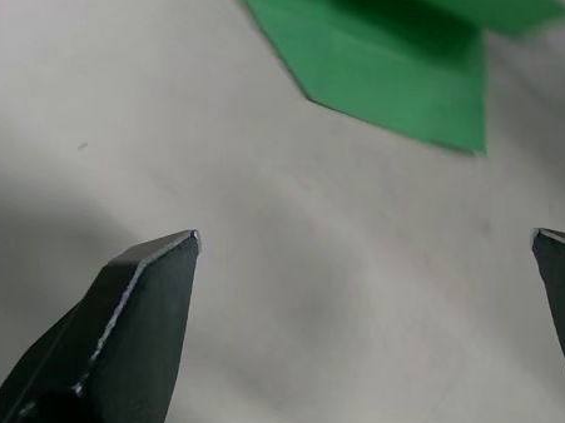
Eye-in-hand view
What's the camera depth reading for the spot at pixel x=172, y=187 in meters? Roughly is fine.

0.16

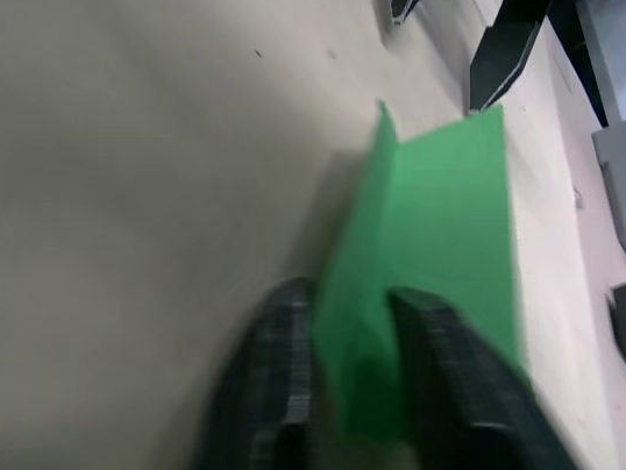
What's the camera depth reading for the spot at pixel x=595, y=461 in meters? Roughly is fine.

0.21

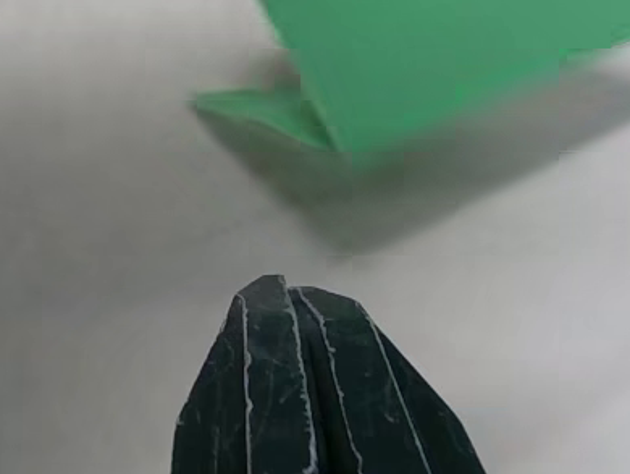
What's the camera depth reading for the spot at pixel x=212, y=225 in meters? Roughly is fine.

0.16

